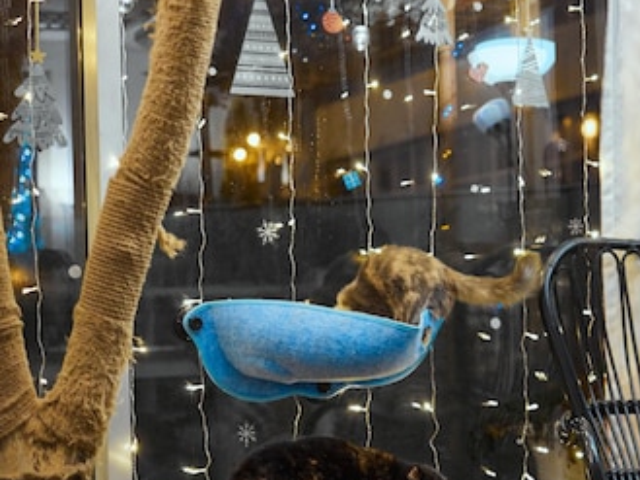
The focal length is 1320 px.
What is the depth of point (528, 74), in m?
3.918
